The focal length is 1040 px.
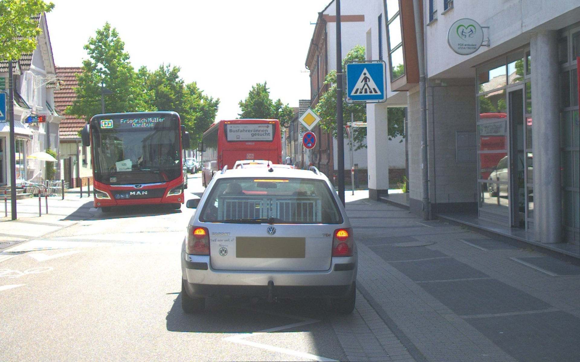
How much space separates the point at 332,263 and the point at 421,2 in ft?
49.0

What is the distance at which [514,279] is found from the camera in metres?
12.4

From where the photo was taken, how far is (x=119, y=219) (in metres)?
26.6

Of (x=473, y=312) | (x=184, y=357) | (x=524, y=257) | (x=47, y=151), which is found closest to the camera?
(x=184, y=357)

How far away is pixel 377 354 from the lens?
8.84m

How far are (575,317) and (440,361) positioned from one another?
2.07 metres

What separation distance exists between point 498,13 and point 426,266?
198 inches

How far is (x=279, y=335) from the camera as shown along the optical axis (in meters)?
9.09

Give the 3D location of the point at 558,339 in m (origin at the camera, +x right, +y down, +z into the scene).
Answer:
(2.23, 1.33, 8.52)

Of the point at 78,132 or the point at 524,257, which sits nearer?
the point at 524,257

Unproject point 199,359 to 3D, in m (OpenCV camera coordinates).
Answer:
(-0.68, 1.40, 7.97)

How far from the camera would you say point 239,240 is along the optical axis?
9416mm

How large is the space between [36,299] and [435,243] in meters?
7.85

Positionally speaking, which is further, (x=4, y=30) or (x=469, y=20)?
(x=4, y=30)

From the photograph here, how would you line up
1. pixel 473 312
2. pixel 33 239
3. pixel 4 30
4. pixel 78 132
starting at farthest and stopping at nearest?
pixel 78 132 > pixel 33 239 > pixel 4 30 > pixel 473 312

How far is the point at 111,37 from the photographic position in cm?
5749

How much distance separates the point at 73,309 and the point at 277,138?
97.4ft

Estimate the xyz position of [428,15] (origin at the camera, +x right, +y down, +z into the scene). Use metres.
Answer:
(3.16, -3.63, 23.35)

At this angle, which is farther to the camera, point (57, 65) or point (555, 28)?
point (57, 65)

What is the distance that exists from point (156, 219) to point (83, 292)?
14079mm

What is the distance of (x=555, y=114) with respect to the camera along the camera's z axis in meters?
14.6

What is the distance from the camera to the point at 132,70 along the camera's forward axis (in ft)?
184

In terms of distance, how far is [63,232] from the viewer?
2312 centimetres
